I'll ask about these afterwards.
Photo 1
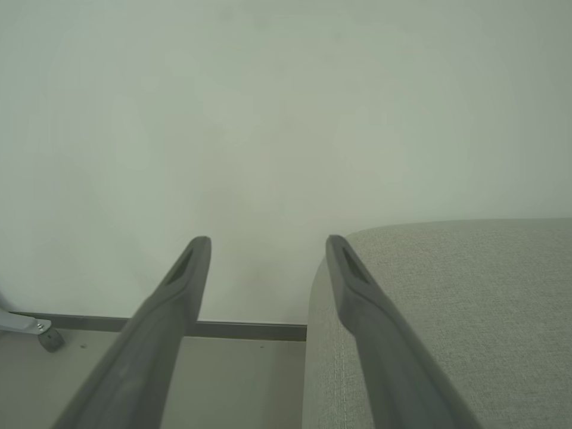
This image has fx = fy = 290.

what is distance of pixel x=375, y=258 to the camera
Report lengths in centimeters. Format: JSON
{"estimate_cm": 34.9}

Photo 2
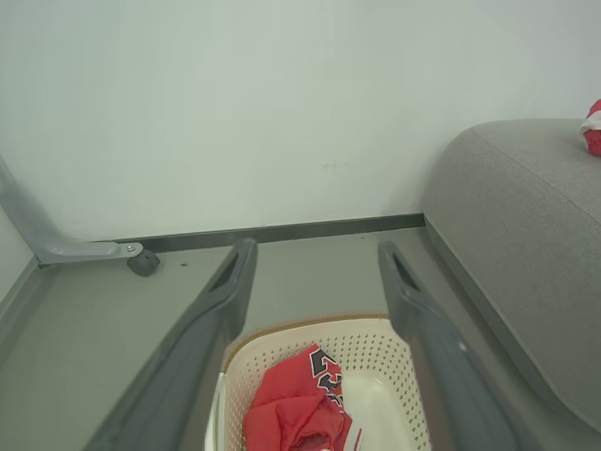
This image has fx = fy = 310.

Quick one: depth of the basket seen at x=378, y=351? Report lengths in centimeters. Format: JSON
{"estimate_cm": 49.9}

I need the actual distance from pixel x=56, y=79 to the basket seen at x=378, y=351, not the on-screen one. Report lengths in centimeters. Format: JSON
{"estimate_cm": 71.5}

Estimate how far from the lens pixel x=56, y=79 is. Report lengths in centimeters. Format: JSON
{"estimate_cm": 52.8}

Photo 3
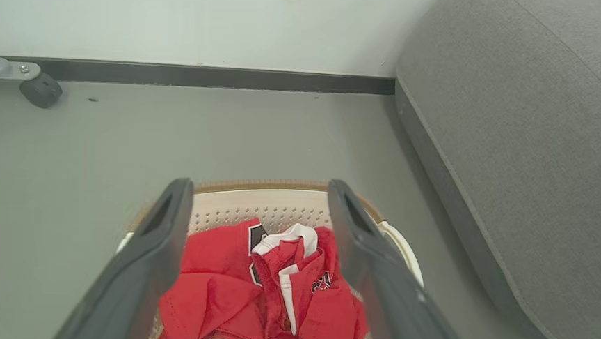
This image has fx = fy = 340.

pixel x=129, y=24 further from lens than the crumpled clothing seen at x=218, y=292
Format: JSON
{"estimate": true}

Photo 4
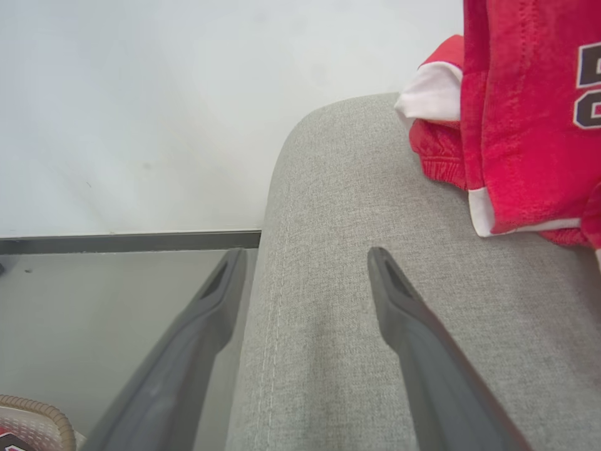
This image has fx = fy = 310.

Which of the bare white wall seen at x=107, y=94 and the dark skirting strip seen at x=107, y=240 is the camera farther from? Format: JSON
{"estimate": "dark skirting strip"}

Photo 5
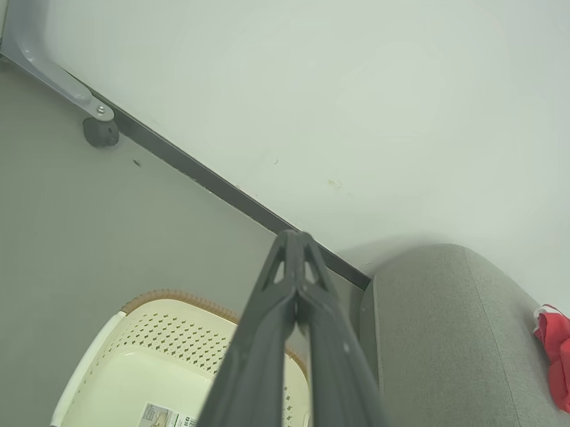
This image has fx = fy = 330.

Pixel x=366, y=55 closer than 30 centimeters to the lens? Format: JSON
{"estimate": false}

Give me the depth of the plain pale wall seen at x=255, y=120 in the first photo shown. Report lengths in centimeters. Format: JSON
{"estimate_cm": 44.0}

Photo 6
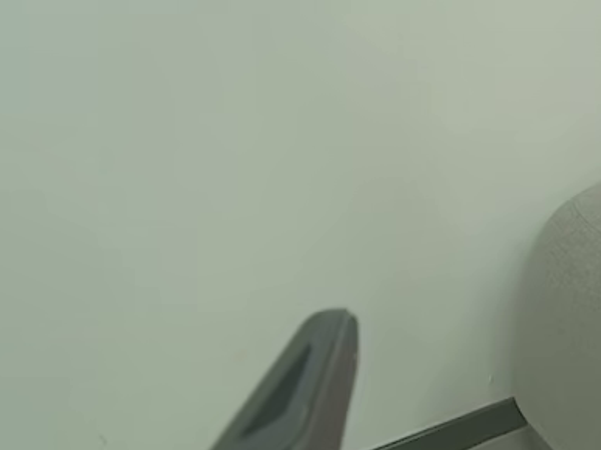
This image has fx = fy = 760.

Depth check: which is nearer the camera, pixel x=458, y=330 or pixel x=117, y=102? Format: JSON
{"estimate": "pixel x=117, y=102"}

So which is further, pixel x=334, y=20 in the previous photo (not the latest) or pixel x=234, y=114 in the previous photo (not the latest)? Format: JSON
{"estimate": "pixel x=234, y=114 in the previous photo (not the latest)"}

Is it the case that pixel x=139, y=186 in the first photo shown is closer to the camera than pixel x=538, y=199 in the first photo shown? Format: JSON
{"estimate": false}

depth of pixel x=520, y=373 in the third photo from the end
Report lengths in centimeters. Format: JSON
{"estimate_cm": 11.5}

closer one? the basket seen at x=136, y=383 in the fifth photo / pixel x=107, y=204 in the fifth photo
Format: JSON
{"estimate": "basket seen at x=136, y=383 in the fifth photo"}

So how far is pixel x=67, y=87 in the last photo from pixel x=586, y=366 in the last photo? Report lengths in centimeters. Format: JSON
{"estimate_cm": 43.1}

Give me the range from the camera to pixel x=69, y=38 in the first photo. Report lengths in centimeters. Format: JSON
{"estimate_cm": 42.4}

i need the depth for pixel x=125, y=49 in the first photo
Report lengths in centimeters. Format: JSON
{"estimate_cm": 42.2}

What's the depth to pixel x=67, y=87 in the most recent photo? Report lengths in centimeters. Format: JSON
{"estimate_cm": 56.6}

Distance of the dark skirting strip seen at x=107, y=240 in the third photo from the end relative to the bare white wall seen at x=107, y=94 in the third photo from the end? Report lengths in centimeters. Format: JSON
{"estimate_cm": 33.7}

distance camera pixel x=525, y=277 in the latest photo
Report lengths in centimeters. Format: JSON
{"estimate_cm": 67.3}

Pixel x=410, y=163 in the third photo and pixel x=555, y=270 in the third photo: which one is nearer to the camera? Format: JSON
{"estimate": "pixel x=555, y=270 in the third photo"}

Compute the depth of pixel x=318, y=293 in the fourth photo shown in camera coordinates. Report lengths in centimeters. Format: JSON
{"estimate_cm": 17.1}

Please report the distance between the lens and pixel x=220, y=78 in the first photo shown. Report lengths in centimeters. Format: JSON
{"estimate_cm": 42.2}

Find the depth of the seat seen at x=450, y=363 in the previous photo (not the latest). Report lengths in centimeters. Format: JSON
{"estimate_cm": 52.3}

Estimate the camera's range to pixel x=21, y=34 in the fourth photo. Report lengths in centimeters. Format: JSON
{"estimate_cm": 41.9}

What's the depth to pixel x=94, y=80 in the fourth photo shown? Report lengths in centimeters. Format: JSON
{"estimate_cm": 45.4}

